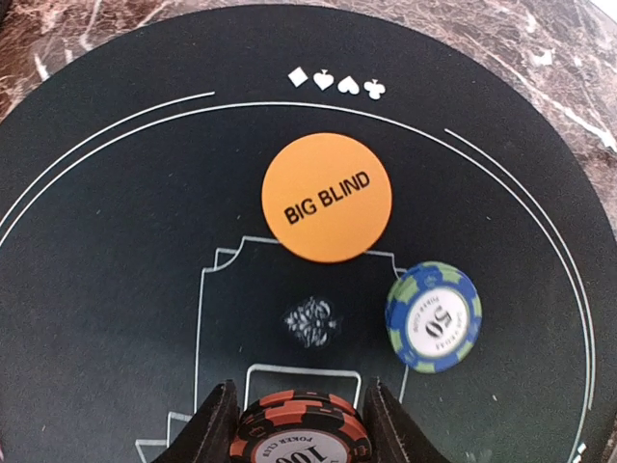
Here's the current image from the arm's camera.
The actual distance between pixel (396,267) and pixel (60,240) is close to 143 millimeters.
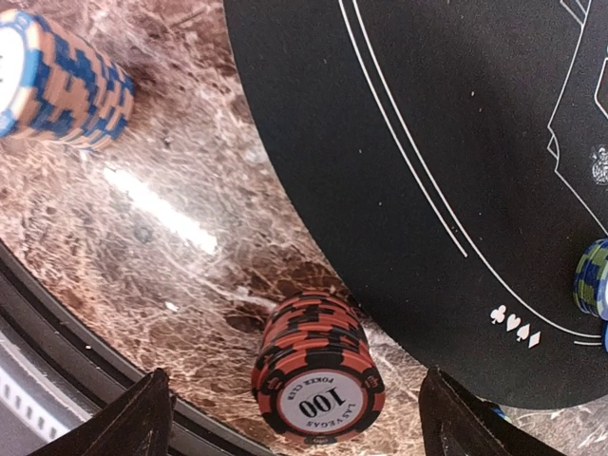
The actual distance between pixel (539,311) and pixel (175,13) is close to 211 millimeters.
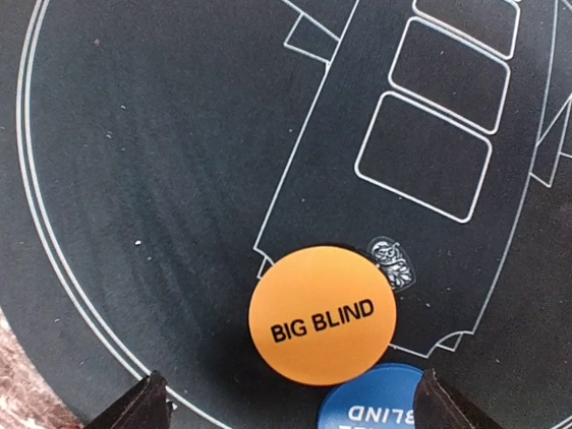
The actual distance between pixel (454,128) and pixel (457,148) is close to 7 millimeters.
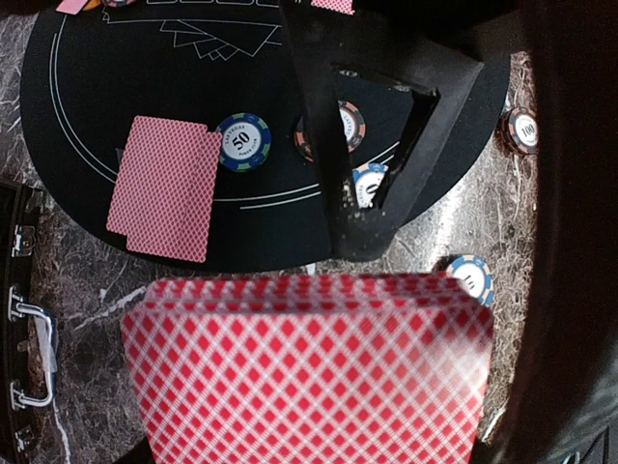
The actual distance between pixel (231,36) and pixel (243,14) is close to 24 millimeters.
